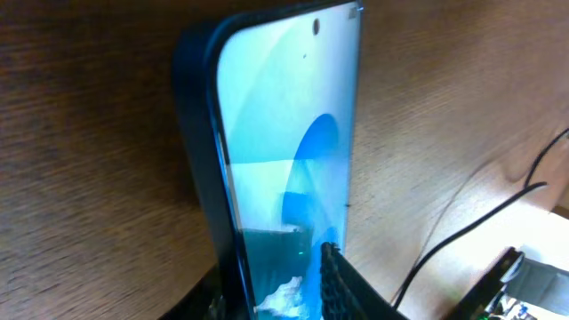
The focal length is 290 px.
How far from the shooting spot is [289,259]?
10.5 cm

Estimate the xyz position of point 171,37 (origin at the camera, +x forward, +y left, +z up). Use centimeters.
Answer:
(7.2, 2.9, 3.1)

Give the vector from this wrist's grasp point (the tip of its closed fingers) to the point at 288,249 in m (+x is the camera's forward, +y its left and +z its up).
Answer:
(0.008, -0.002, 0.002)

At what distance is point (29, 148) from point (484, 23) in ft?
0.67

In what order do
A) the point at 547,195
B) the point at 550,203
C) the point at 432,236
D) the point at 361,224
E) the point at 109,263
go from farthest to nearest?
the point at 550,203, the point at 547,195, the point at 432,236, the point at 361,224, the point at 109,263

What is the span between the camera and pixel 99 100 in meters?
0.07

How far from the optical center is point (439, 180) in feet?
0.68

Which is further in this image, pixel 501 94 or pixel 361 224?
pixel 501 94

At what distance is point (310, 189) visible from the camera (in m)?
0.11

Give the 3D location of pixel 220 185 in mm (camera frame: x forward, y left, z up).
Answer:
(76, 17, -6)

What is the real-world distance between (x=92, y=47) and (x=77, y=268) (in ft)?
0.20

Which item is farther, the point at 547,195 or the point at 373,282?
the point at 547,195

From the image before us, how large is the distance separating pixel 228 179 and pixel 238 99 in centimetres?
2.1

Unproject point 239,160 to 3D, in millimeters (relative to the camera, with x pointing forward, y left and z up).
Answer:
(76, 12, 0)

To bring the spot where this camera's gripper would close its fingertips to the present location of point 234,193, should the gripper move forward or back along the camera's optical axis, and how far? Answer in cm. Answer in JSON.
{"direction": "back", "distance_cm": 1.7}

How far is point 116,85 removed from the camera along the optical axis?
69 millimetres

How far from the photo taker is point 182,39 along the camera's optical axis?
7.0 centimetres

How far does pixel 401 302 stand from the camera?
0.886ft

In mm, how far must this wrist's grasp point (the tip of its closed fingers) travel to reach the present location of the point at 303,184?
28

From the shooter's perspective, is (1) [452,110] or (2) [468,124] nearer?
(1) [452,110]

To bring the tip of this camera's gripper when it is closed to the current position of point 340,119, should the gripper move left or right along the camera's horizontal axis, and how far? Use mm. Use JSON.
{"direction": "right", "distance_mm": 22}

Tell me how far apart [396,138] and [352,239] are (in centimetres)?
6.3

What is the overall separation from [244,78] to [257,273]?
6.0 centimetres

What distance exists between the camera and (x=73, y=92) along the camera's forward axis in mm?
65

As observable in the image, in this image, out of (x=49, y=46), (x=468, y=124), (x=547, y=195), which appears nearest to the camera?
(x=49, y=46)

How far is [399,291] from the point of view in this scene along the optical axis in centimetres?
25.4

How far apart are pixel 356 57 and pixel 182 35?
0.07 m
